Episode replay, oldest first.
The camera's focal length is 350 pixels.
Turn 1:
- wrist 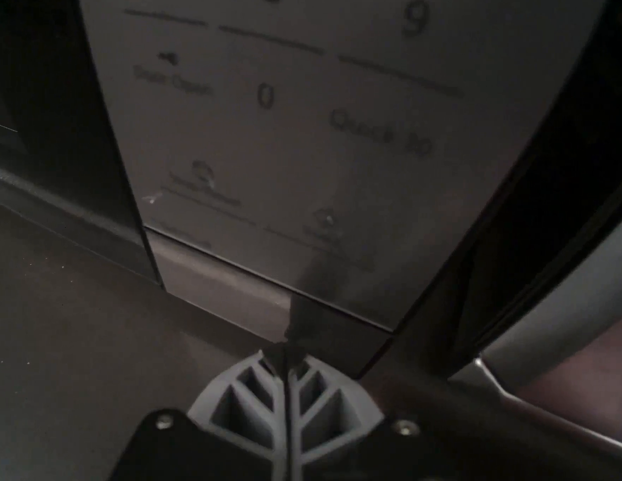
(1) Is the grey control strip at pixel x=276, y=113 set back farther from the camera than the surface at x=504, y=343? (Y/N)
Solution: N
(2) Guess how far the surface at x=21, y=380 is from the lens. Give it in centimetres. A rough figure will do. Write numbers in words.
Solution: Twelve centimetres
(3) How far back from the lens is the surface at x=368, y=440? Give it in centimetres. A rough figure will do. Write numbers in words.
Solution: Seven centimetres
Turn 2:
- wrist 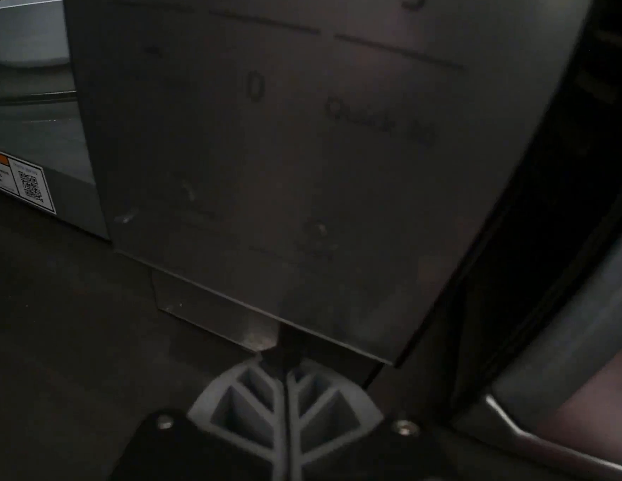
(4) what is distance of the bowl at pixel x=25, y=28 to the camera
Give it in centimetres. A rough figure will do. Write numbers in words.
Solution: Nineteen centimetres
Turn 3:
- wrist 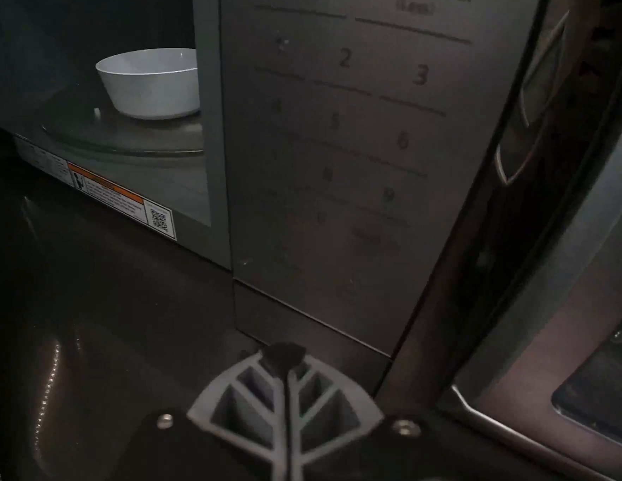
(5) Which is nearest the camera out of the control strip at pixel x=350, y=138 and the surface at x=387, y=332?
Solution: The control strip at pixel x=350, y=138
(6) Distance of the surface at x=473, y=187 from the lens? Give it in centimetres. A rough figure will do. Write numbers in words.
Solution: Nine centimetres
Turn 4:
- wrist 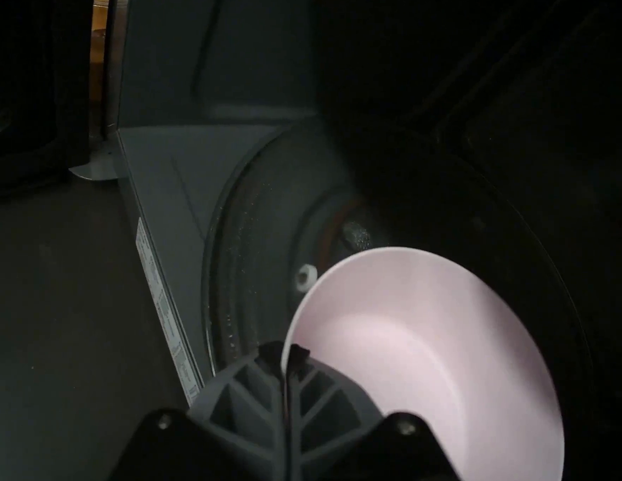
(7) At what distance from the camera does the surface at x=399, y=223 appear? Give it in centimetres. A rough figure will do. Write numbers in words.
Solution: Twenty-five centimetres
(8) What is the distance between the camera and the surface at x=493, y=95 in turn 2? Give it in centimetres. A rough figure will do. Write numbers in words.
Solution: Four centimetres
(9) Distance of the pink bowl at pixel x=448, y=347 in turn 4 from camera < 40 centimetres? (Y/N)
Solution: Y
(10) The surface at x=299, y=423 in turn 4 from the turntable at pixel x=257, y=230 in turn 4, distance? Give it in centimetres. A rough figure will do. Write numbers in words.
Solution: Eleven centimetres
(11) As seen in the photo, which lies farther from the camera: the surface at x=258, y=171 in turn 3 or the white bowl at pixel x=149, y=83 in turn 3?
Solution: The white bowl at pixel x=149, y=83 in turn 3
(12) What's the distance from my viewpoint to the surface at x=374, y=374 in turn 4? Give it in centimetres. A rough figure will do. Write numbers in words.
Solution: Sixteen centimetres
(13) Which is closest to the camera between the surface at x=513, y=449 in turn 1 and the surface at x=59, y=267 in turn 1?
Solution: The surface at x=513, y=449 in turn 1
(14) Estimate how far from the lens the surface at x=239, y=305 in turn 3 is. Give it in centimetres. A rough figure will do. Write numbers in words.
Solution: Eighteen centimetres
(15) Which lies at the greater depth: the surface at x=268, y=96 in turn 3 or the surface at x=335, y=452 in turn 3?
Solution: The surface at x=268, y=96 in turn 3
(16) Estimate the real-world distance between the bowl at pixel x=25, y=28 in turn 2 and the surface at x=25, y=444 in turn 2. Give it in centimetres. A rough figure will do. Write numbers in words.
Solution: Twenty-five centimetres
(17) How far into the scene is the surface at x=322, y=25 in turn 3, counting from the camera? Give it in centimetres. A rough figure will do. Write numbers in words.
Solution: Nine centimetres
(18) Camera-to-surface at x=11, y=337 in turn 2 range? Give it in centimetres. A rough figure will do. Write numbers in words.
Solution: Twelve centimetres
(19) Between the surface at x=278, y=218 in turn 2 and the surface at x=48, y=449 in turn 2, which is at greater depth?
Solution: The surface at x=48, y=449 in turn 2
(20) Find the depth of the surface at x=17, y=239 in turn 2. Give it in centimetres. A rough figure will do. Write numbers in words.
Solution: Sixteen centimetres
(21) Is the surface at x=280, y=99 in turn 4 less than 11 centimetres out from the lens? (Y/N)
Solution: N
